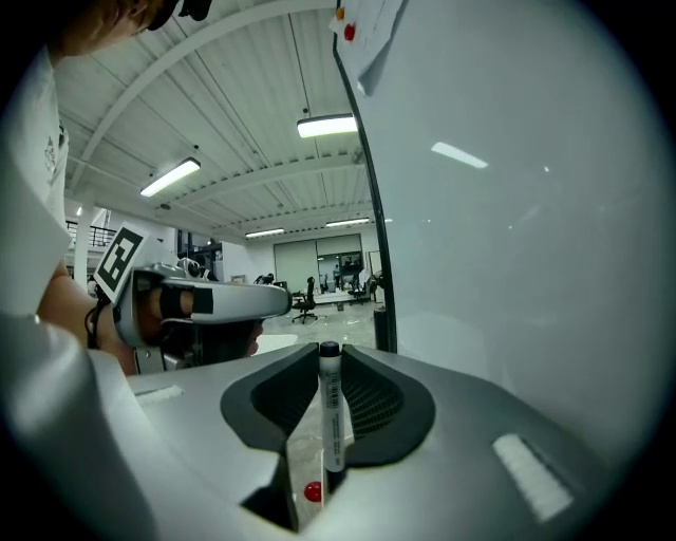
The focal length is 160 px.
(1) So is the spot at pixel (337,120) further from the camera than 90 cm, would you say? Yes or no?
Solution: yes
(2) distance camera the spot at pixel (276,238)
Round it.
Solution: 415 cm or so.
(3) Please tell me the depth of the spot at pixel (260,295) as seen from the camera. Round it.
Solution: Its depth is about 12 cm.
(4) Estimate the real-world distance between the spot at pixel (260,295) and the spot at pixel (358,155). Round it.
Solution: I get 213 cm.
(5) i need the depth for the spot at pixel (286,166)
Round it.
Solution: Looks like 212 cm.
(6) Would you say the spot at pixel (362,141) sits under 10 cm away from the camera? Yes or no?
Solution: no
